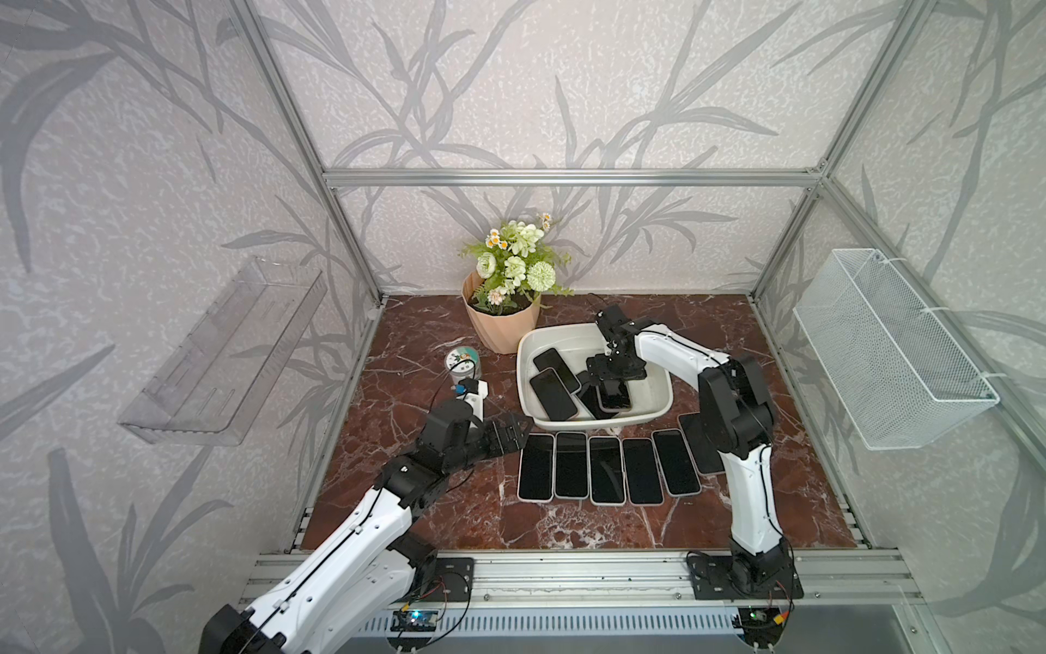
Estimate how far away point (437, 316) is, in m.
1.180
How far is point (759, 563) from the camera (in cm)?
63.6
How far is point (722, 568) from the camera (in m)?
0.752
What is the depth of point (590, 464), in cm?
88.5
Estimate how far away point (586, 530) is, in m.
0.809
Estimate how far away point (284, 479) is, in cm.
85.3
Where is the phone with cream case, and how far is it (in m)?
(603, 448), 0.929 m
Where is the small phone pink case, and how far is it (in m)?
(620, 405), 0.949 m
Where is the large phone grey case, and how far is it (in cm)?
(674, 457), 89.6 cm
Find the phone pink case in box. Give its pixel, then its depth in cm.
(638, 456), 89.6 cm
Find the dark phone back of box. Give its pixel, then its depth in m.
(551, 358), 1.074 m
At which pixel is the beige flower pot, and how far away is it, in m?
(509, 333), 0.988 m
